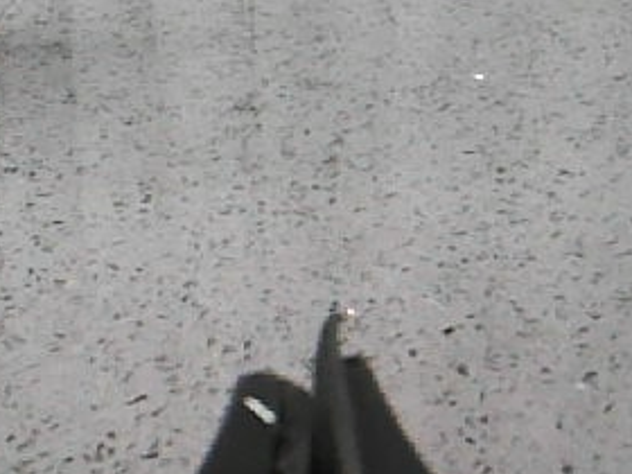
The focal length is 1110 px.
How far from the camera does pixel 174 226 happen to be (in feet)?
0.835

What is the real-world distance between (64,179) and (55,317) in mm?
52

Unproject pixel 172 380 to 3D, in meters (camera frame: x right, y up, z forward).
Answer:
(-0.027, -0.027, 0.213)

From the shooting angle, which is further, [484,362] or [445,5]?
[445,5]

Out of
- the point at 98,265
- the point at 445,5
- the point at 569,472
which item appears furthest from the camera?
the point at 445,5

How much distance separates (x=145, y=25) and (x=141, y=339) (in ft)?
0.489

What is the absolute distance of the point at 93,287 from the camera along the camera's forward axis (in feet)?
0.776

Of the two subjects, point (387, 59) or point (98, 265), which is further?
point (387, 59)

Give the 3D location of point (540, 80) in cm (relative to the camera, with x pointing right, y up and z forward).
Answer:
(6.3, 4.4, 31.0)

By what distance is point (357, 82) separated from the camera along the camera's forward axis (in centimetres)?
31.0

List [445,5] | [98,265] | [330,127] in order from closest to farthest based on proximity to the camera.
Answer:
[98,265] → [330,127] → [445,5]

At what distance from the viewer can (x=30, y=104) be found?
0.302 meters

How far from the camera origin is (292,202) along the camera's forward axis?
0.858 ft

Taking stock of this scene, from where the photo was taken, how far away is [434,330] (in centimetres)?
22.5

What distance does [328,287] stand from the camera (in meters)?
0.236

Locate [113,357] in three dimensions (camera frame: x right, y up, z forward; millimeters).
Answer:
(-39, -23, 219)

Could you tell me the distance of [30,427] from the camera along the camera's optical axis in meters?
0.204

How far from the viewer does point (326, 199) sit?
0.262m

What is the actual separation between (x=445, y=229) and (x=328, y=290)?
0.113ft

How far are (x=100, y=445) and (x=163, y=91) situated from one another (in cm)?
13.2

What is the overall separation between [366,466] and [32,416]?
0.128 m

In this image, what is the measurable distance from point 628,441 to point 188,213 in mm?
110

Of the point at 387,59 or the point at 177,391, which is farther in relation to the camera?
the point at 387,59
